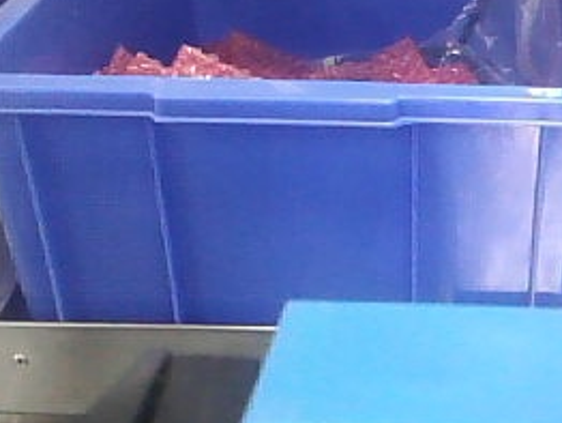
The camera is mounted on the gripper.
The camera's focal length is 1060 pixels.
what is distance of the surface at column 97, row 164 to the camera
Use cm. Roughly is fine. 57 cm
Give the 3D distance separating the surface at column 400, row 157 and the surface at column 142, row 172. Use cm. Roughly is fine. 13 cm
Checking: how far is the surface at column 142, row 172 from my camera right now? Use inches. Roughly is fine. 22 in
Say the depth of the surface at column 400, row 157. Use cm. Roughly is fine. 54 cm
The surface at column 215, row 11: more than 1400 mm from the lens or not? no
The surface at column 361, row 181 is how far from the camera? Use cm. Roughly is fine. 55 cm
